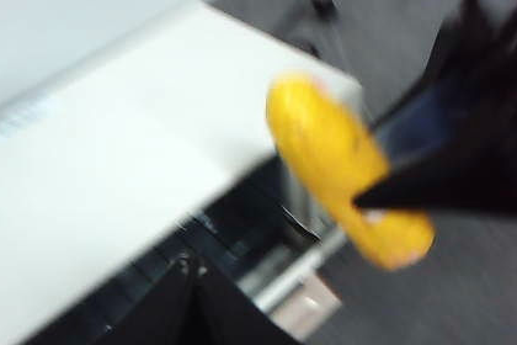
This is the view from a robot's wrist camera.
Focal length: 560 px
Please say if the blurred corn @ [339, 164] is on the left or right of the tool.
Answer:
right
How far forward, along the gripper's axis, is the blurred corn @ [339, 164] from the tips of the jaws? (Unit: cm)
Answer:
roughly 16.3 cm
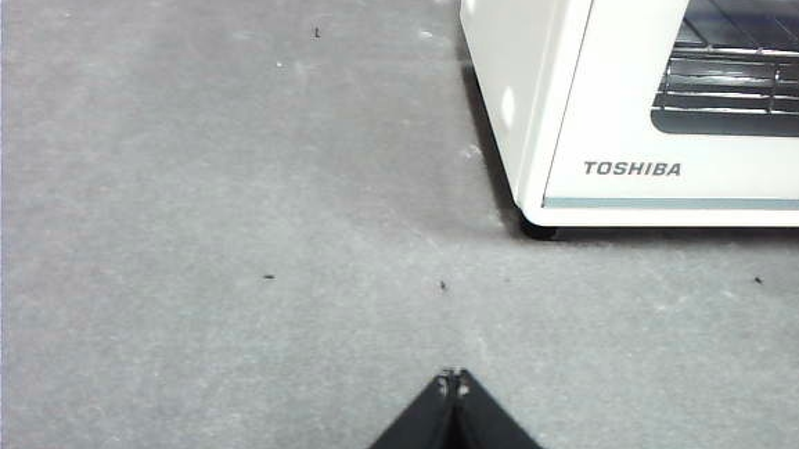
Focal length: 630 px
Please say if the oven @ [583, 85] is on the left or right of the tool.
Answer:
right
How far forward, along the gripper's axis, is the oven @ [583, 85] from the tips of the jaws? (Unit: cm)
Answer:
roughly 12.3 cm
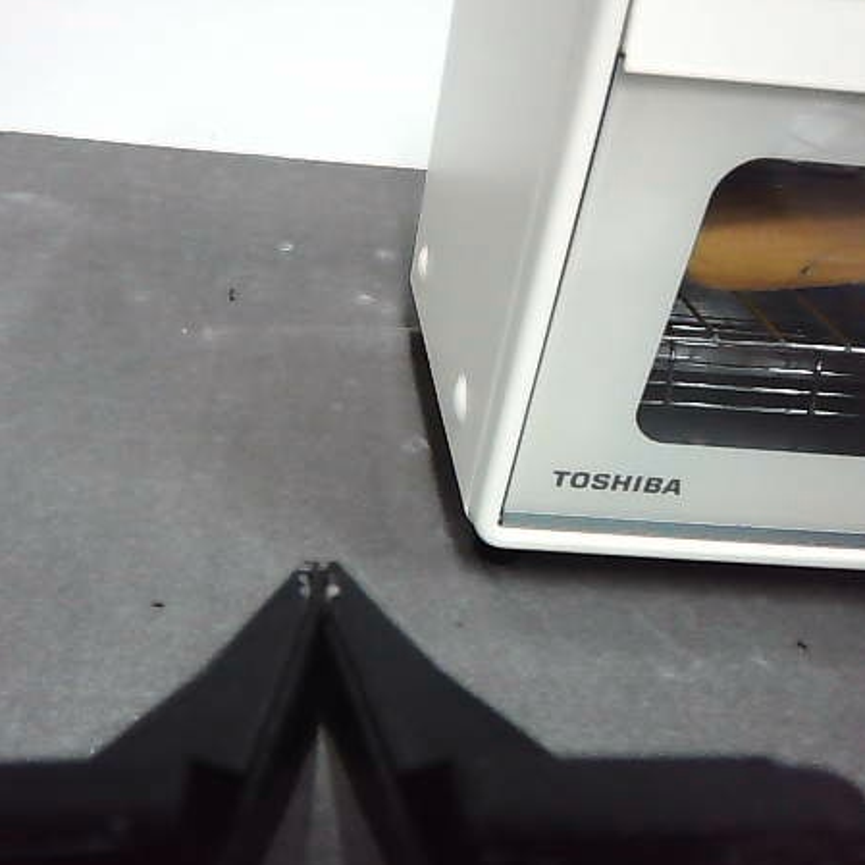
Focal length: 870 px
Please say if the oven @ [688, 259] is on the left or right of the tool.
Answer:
right
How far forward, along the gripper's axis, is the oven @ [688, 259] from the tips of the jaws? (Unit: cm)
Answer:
roughly 12.1 cm
